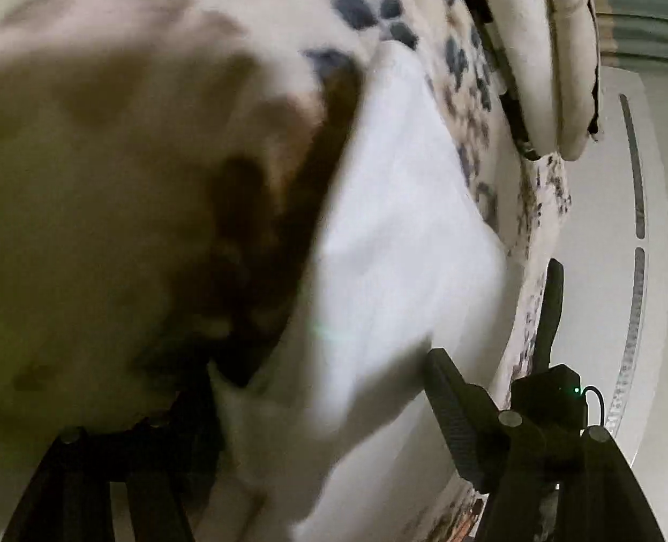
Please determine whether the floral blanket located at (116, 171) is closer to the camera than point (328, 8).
yes
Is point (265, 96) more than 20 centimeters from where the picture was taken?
no
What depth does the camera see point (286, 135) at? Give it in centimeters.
The depth is 10 centimeters.
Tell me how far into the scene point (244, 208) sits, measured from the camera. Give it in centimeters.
Depth: 10 centimeters.
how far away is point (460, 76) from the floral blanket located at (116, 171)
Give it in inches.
9 inches or so.
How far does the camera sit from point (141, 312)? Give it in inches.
3 inches from the camera.
